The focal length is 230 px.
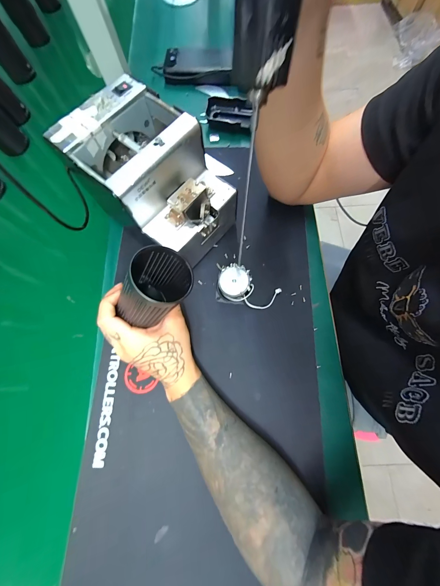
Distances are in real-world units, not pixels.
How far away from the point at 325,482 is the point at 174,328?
0.256 metres

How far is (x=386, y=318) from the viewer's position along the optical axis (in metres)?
0.251

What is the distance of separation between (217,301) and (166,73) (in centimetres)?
49.4

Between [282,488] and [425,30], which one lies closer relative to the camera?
[282,488]

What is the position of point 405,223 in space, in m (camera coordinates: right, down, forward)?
(0.182, -0.068, 0.221)

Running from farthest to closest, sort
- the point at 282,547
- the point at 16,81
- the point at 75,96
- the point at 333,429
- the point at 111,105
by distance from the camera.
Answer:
the point at 75,96 → the point at 16,81 → the point at 333,429 → the point at 111,105 → the point at 282,547

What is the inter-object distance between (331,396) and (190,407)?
0.191m

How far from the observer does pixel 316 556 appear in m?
0.196

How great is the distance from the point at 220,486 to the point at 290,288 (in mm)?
251

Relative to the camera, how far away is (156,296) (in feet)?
0.766

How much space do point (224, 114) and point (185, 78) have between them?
122 mm

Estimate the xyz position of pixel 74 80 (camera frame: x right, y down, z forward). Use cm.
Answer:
(-41.9, -61.1, 66.3)

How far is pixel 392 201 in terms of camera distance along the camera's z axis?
0.750 ft

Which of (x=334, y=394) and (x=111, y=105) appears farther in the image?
(x=334, y=394)

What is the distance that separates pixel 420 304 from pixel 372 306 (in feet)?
0.216

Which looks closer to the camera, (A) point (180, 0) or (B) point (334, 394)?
(B) point (334, 394)

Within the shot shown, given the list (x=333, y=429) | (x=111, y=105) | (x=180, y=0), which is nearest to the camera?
(x=111, y=105)

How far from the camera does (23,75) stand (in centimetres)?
53.1

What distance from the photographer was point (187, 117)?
0.253m

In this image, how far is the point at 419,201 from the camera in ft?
0.676

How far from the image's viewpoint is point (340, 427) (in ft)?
0.984

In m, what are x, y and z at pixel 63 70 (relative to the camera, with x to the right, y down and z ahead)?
(-0.430, -0.613, 0.635)

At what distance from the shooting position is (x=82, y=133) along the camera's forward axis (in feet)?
0.826
